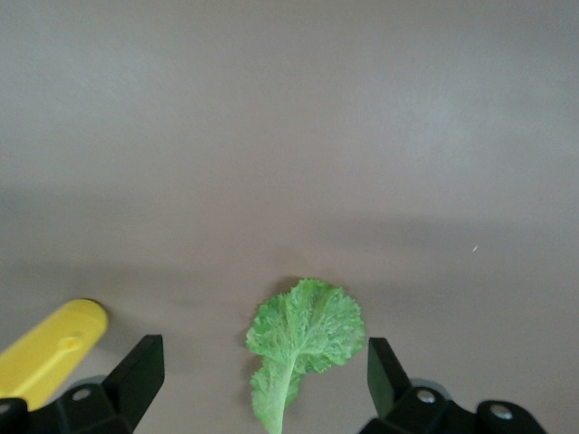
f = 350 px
depth to the point at [180, 68] ... 31.8 centimeters.
the point at [462, 238] distance from lens ... 38.0 centimeters.
range the point at [88, 247] to the point at [113, 60] ... 17.8 centimeters.
the point at [88, 247] depth estimate ... 34.1 centimeters.
direct distance the point at [54, 275]–the point at [180, 68] ... 23.6 centimeters.
the point at [158, 226] distance to camera ... 34.4 centimeters.
sensor-to-point at [113, 60] distance ... 31.1 centimeters.
